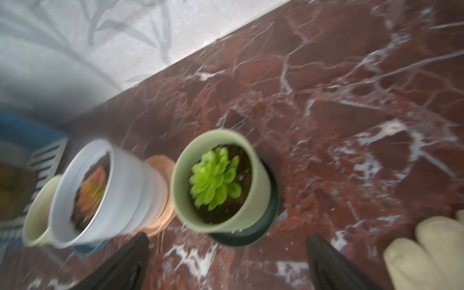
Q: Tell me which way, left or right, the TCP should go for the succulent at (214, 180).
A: Left, judging by the image.
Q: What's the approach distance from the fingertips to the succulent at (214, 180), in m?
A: Roughly 0.082 metres.
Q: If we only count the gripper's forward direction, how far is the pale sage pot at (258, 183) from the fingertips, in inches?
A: 2.5 inches ahead.
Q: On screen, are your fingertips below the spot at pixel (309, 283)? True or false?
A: False.
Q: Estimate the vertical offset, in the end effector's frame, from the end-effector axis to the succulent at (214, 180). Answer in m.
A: Go 0.024 metres down.
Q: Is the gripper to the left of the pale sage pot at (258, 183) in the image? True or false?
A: true
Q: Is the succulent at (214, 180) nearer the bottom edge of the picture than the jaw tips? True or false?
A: False.
